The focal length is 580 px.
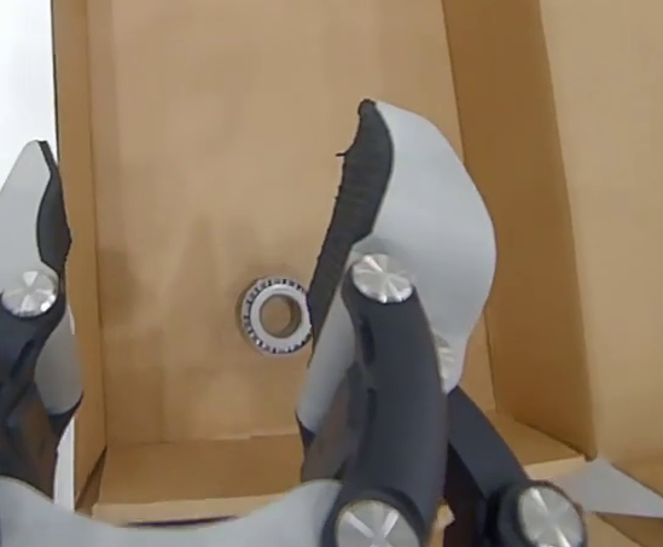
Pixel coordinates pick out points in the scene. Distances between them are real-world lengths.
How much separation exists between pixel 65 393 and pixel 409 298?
55 mm

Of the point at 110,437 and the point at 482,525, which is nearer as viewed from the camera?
the point at 482,525

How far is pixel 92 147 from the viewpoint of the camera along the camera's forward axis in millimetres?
270

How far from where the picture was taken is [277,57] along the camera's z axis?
292mm

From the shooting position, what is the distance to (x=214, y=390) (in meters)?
0.29

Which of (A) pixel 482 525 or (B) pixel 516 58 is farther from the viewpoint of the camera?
(B) pixel 516 58

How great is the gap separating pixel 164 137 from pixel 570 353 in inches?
8.18

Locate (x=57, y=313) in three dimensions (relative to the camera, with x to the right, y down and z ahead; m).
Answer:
(-0.041, 0.007, 0.082)

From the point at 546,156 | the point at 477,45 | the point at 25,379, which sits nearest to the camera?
the point at 25,379

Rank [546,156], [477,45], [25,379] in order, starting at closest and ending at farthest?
1. [25,379]
2. [546,156]
3. [477,45]

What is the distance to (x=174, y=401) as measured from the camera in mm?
290

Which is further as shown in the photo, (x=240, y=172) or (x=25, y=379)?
(x=240, y=172)

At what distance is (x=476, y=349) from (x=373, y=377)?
0.26 metres

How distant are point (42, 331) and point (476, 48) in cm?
27.7

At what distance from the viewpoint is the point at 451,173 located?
0.10 metres

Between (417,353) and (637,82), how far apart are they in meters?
0.24

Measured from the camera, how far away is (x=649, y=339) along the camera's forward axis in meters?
0.27

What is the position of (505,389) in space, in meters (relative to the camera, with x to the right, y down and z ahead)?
(0.081, 0.054, 0.321)

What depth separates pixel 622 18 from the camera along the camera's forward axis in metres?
0.26

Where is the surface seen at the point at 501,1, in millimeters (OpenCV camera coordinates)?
(82, -129, 278)

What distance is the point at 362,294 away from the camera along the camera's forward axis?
88mm

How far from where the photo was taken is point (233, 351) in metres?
0.30

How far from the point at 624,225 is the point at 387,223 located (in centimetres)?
20.7
